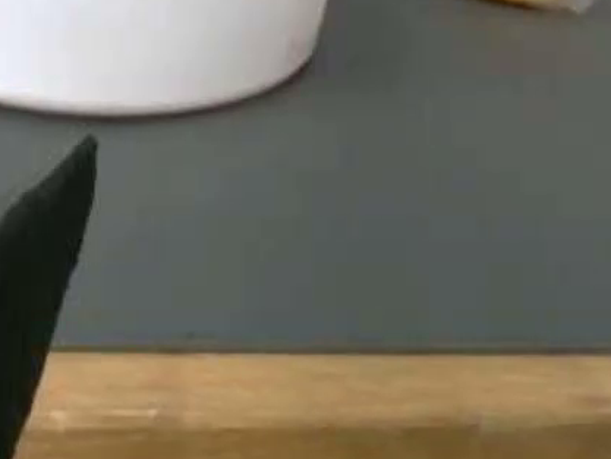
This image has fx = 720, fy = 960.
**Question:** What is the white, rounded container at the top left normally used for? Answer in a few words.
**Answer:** Holding things inside it

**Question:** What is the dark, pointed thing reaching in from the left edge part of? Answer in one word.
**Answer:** Gripper

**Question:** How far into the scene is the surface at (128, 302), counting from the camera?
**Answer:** 18.7 centimetres

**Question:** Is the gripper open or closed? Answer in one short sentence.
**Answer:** The gripper appears to be open.

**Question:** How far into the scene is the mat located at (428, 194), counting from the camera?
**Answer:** 24.9 centimetres

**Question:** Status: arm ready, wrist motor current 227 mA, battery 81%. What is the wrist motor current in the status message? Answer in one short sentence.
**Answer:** The wrist motor current is 227 mA.

